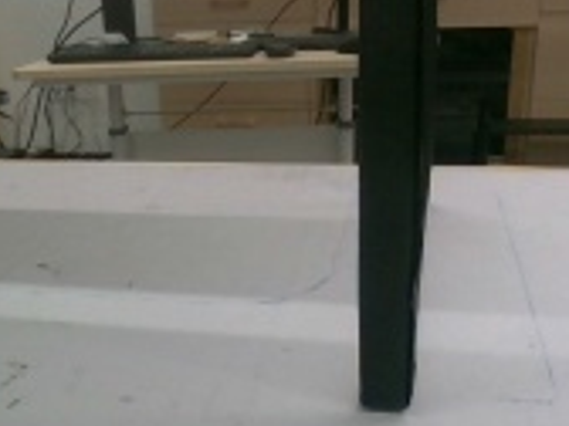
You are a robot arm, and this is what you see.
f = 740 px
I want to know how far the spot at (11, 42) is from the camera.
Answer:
3.36 metres
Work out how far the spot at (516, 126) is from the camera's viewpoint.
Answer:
2.39 metres
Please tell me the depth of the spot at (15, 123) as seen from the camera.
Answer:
3.44 metres
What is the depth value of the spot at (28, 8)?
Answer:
3.30 metres
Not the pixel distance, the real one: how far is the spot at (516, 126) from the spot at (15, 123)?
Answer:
2.26 metres
